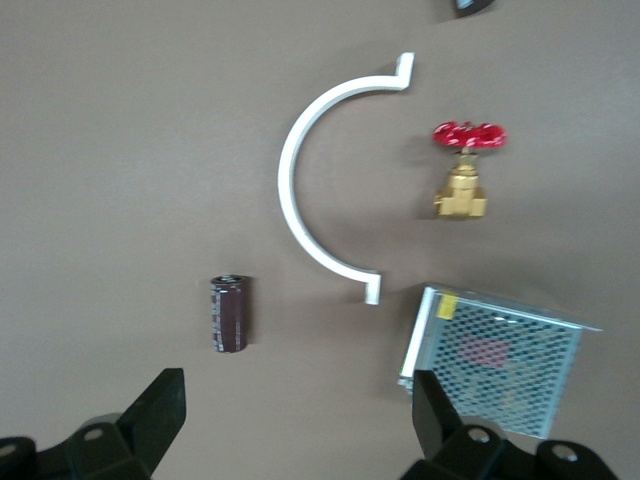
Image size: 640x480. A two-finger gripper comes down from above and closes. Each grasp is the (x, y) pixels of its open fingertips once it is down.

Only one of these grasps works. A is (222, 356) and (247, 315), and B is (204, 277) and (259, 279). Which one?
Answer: B

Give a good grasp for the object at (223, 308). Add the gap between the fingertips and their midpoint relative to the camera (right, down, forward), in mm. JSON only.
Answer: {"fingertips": [[207, 310], [259, 311]], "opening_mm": 47, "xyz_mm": [-80, 59, 343]}

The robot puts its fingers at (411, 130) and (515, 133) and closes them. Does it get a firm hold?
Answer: Yes

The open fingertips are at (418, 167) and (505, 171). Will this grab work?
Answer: No

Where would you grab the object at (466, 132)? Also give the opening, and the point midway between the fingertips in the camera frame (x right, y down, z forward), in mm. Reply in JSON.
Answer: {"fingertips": [[462, 167], [464, 107]], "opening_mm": 46, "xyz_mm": [109, -83, 301]}

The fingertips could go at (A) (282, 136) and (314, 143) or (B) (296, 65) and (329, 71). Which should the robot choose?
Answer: A

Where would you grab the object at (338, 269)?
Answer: [[270, 170], [307, 174]]

